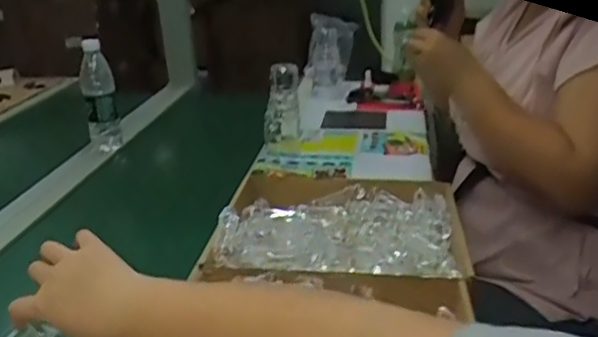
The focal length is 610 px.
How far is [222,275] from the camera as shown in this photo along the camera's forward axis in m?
0.705

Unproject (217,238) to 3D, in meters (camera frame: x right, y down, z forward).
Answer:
(-0.105, 0.091, 0.785)

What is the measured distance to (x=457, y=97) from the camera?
3.129 feet

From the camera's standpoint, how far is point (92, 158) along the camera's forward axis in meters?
1.275

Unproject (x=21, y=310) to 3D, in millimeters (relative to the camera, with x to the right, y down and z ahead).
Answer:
(-239, 122, 522)

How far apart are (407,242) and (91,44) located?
0.788 metres

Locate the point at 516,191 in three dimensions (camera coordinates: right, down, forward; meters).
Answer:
(0.323, 0.035, 0.902)

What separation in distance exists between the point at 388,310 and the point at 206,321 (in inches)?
5.32

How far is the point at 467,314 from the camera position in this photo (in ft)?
2.207

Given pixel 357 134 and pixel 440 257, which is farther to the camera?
pixel 357 134

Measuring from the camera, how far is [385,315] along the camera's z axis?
0.340 metres

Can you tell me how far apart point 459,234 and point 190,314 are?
1.570ft

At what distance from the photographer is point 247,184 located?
0.984m

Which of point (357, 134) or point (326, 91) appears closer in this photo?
point (357, 134)

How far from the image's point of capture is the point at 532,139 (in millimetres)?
808

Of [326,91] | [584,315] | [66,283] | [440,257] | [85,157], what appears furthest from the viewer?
[326,91]

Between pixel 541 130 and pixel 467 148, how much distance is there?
246 millimetres

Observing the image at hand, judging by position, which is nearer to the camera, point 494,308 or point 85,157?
point 494,308

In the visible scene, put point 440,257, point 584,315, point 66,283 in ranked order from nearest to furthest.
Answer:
point 66,283 < point 440,257 < point 584,315

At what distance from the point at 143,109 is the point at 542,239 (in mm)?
1413

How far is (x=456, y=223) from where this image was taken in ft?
2.694

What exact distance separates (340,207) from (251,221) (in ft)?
0.563

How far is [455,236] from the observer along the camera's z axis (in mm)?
814
